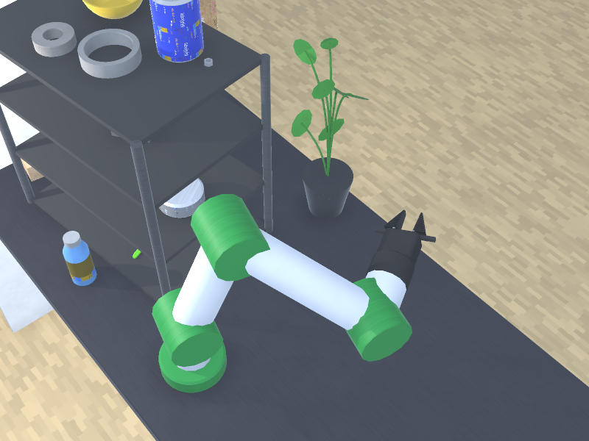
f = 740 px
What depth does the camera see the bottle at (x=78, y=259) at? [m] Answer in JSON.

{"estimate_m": 1.35}

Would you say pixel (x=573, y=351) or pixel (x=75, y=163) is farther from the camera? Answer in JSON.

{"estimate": "pixel (x=573, y=351)"}

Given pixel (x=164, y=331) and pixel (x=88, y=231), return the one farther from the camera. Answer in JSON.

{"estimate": "pixel (x=88, y=231)"}

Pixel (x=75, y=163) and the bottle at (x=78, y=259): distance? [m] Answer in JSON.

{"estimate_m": 0.19}

